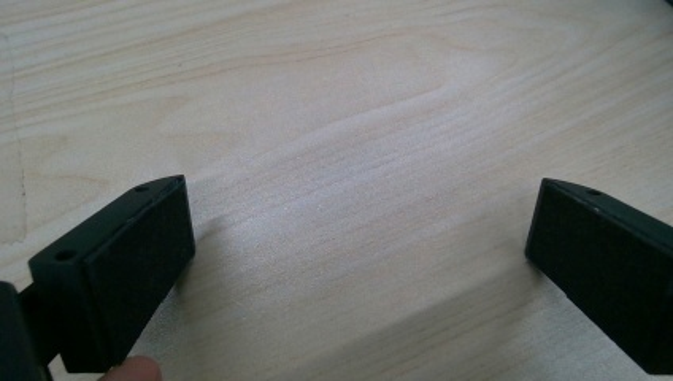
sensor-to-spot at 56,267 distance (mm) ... 52
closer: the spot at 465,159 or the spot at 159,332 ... spot at 159,332
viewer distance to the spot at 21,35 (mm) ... 127
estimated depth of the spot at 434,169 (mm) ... 108
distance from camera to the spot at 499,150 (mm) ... 111
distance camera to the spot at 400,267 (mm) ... 96
